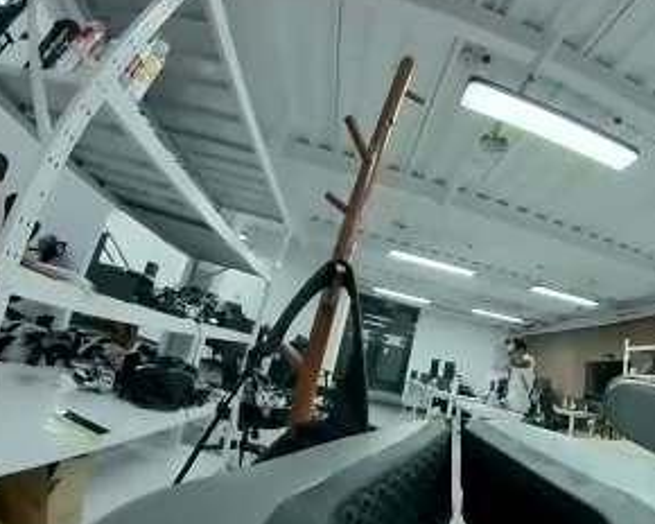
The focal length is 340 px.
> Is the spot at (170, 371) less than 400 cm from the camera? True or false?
true
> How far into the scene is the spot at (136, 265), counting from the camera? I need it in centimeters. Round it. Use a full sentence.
The depth of the spot at (136, 265) is 546 cm.
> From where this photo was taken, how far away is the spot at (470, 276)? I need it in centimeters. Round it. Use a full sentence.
The range from the camera to the spot at (470, 276) is 446 cm.
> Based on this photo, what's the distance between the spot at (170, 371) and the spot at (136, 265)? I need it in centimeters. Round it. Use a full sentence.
The Euclidean distance from the spot at (170, 371) to the spot at (136, 265) measures 445 cm.
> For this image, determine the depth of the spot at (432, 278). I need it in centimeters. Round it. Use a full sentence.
Seen from the camera, the spot at (432, 278) lies at a depth of 484 cm.
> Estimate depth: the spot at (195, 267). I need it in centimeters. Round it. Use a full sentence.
Relative to the camera, the spot at (195, 267) sits at a depth of 275 cm.
